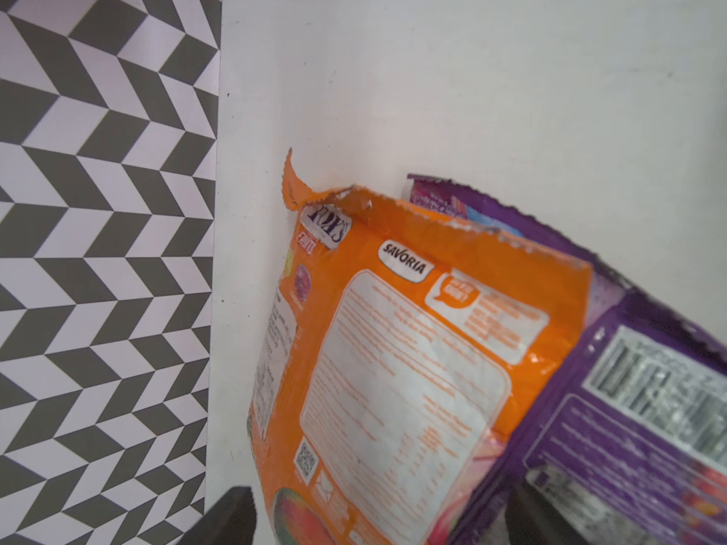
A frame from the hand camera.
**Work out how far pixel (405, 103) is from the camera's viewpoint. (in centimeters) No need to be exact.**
About 13 centimeters.

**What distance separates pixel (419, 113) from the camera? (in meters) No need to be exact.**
About 0.13 meters.

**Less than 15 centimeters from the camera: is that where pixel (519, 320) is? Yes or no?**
Yes.

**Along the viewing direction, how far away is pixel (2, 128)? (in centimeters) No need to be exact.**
About 16 centimeters.

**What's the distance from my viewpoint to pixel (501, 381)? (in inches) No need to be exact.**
About 3 inches.

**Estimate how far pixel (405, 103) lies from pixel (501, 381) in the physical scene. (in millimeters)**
About 102 millimeters.

